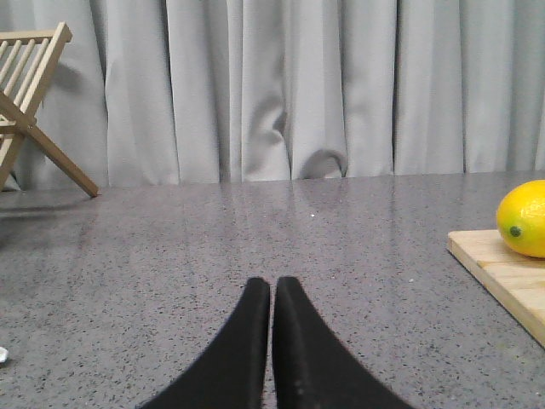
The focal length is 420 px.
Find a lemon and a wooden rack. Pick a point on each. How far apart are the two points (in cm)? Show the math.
Lemon: pixel (524, 218), depth ≈ 32.9 cm
Wooden rack: pixel (30, 95), depth ≈ 55.3 cm
Gap in the image plane ≈ 53.1 cm
Depth gap = 55.3 - 32.9 = 22.4 cm
Straight-line distance = √(gap in the image plane² + depth gap²) = √(53.1² + 22.4²) = 57.6 cm
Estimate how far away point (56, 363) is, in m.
0.27
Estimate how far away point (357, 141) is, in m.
0.73
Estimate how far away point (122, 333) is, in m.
0.30
